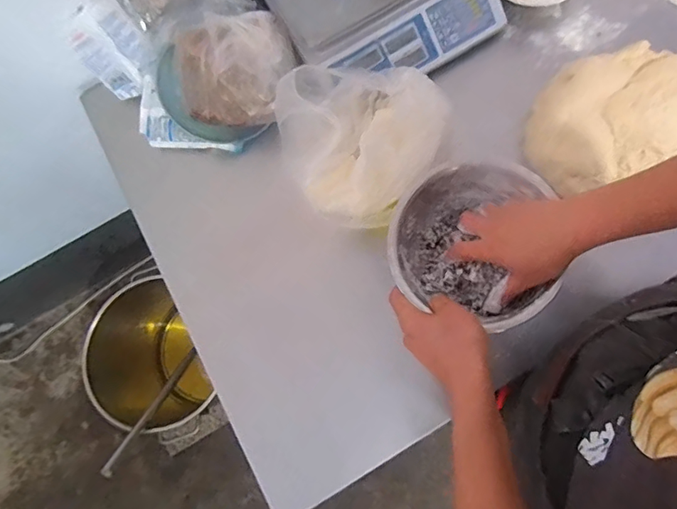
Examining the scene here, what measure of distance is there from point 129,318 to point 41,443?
24.02 inches

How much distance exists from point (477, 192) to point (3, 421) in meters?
1.778

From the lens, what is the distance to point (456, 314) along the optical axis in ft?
1.670

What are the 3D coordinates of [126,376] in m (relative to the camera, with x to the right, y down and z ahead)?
(-0.536, 0.308, 1.353)

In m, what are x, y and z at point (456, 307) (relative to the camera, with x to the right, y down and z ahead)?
(0.128, 0.055, 0.512)

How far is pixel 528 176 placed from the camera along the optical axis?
1.811 ft

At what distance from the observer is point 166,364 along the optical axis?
4.769ft

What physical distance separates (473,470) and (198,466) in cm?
129.7

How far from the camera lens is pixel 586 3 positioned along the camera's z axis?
0.774 m

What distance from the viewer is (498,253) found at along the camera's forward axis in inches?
20.59

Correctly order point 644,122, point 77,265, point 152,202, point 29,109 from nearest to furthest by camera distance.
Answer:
1. point 644,122
2. point 152,202
3. point 29,109
4. point 77,265

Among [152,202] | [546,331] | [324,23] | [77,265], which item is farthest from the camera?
[77,265]

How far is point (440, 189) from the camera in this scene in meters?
0.619

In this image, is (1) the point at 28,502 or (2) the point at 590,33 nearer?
(2) the point at 590,33

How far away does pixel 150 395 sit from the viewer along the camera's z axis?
1.378 m

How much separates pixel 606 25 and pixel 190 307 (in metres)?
0.849

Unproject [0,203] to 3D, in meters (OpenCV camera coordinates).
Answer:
(-0.920, -0.148, 1.438)

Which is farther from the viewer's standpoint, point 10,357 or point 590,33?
point 10,357

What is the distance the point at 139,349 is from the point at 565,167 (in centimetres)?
119.3

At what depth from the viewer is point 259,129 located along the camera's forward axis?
32.25 inches

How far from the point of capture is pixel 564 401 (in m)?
0.469

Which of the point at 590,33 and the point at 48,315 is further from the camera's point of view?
the point at 48,315

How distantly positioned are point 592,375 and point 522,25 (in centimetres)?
62.7
